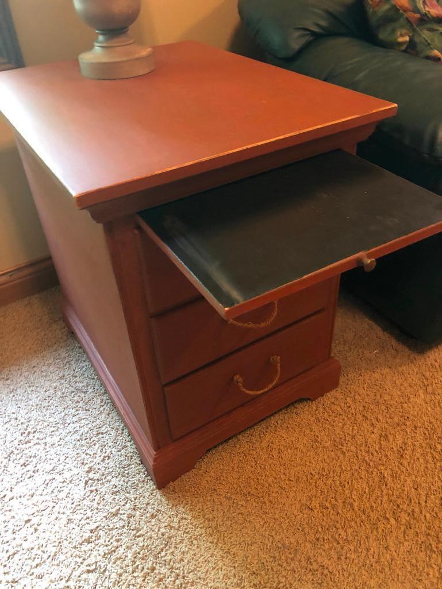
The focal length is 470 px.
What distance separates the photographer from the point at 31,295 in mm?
1457

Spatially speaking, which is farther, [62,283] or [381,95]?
[62,283]

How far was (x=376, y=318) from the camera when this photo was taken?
1320 mm

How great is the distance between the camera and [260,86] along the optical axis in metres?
0.85

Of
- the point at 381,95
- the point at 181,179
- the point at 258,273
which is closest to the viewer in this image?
the point at 258,273

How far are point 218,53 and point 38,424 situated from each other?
941mm

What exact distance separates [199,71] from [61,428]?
2.72ft

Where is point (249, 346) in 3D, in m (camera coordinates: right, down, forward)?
(0.06, 0.10, 0.92)

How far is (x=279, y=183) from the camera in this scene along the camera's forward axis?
714 millimetres

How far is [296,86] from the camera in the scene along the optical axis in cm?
84

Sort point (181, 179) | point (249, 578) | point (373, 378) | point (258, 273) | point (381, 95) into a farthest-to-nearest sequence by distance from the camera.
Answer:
1. point (373, 378)
2. point (381, 95)
3. point (249, 578)
4. point (181, 179)
5. point (258, 273)

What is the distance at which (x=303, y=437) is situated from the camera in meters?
1.03

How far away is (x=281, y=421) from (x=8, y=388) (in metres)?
0.68

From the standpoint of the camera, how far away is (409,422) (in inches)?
41.4

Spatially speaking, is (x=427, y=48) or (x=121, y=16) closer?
(x=121, y=16)

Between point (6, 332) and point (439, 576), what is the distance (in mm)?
1182

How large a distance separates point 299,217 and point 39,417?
80cm

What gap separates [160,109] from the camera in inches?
30.3

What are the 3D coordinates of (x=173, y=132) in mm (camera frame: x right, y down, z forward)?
(-71, -240, 692)

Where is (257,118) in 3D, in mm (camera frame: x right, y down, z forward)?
(56, -272, 721)

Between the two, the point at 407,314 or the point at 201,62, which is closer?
the point at 201,62

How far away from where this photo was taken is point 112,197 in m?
0.57

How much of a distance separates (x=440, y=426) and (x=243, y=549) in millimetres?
516
